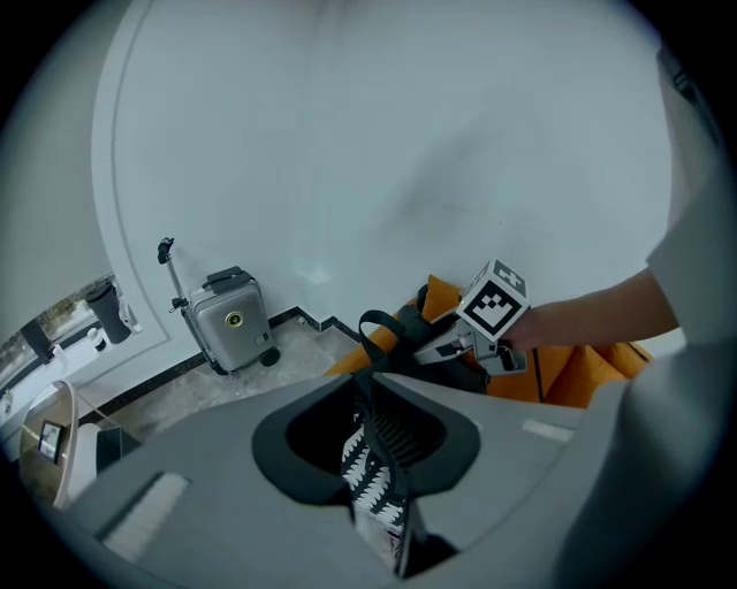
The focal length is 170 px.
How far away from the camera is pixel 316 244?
114.8 cm

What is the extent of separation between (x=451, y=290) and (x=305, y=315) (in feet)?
3.729

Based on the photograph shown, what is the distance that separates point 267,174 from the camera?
775 mm

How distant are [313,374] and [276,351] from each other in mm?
280

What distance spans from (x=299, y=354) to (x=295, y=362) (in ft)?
0.234

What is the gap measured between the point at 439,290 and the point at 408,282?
251mm

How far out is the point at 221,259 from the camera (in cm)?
77.8

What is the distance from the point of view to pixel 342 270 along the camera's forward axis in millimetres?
1091

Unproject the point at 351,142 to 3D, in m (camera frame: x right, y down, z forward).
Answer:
(-0.073, -0.755, 0.705)

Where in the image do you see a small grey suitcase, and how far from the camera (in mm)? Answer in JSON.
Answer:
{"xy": [230, 322], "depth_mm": 679}

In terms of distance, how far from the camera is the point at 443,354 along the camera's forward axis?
0.254m

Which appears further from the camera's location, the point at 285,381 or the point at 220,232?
the point at 285,381

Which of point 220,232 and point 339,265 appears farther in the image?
point 339,265

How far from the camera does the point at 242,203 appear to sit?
747 millimetres

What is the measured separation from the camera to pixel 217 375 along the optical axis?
82.9 centimetres

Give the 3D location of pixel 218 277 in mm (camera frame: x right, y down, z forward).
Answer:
(-736, -75, 708)

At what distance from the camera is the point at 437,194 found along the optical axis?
606 millimetres

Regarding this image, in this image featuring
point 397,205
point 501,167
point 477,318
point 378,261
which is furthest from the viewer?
point 378,261
